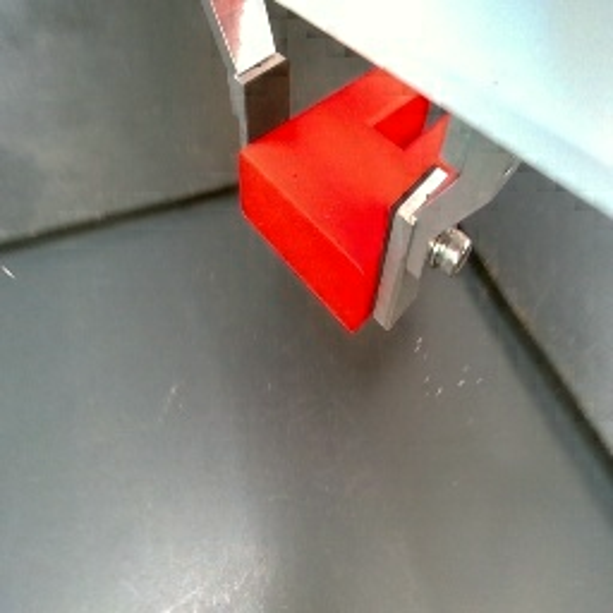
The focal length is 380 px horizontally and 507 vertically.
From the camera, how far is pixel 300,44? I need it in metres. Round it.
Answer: 0.23 metres
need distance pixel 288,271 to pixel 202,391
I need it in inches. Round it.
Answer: 3 inches
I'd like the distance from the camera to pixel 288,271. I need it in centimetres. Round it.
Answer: 21 centimetres
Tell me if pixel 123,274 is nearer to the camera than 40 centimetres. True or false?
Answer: True
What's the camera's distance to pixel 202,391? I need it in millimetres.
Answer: 174 millimetres
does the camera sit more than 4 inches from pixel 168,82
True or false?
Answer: True
